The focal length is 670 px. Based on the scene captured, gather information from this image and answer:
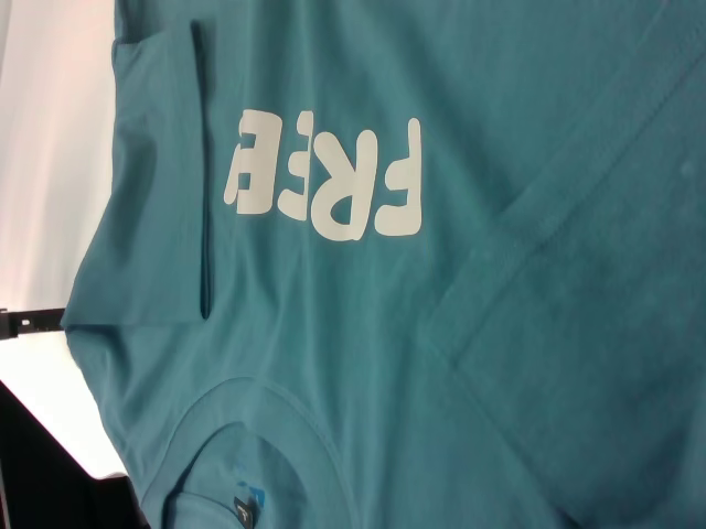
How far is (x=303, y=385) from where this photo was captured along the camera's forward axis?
311 millimetres

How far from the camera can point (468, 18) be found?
0.26 metres

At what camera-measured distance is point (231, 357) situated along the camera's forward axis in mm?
359

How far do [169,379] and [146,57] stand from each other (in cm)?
21.3

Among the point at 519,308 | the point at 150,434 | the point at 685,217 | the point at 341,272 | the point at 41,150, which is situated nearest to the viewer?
the point at 685,217

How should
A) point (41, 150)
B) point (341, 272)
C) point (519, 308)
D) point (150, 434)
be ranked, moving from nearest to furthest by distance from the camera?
point (519, 308) → point (341, 272) → point (150, 434) → point (41, 150)

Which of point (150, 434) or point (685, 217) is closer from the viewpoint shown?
point (685, 217)

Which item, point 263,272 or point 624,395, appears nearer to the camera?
point 624,395

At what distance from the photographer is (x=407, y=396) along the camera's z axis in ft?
0.87

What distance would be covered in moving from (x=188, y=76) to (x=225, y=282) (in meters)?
0.14

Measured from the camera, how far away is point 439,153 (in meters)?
0.27

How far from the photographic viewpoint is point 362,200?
29.6 cm

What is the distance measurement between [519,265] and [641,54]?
0.08 m

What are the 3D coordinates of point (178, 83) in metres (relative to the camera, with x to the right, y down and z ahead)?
(-0.113, -0.116, 0.421)

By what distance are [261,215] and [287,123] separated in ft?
0.16

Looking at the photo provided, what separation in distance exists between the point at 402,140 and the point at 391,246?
45mm

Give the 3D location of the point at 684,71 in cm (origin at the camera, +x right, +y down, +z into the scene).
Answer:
(9.7, -5.9, 20.2)

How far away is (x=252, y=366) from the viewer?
344 mm

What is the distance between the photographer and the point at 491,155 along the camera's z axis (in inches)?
9.83

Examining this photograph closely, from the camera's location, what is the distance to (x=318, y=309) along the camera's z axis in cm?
31.0

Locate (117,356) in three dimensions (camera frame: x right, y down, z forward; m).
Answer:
(-0.161, 0.059, 0.450)

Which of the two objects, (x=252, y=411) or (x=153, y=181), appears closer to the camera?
(x=252, y=411)

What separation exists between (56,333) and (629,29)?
20.09 inches
